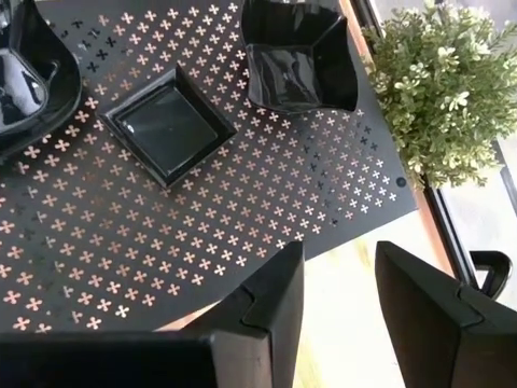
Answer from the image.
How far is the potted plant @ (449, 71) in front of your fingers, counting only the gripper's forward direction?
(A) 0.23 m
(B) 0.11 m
A
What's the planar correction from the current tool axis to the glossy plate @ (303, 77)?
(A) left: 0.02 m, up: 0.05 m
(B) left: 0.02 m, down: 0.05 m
A
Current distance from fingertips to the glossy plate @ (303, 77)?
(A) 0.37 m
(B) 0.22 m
B
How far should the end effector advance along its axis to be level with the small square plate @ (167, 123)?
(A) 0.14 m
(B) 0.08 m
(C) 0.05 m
A
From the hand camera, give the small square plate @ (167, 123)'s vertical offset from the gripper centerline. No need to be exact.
Up: 0.02 m
